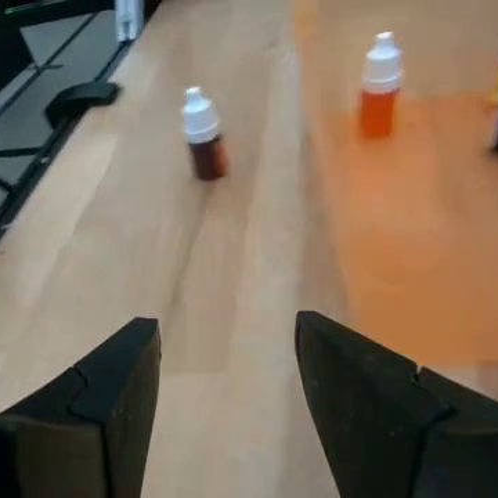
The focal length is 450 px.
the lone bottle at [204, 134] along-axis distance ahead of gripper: 13.4 cm
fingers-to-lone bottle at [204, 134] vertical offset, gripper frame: 3.2 cm up
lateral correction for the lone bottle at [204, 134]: 0.2 cm left
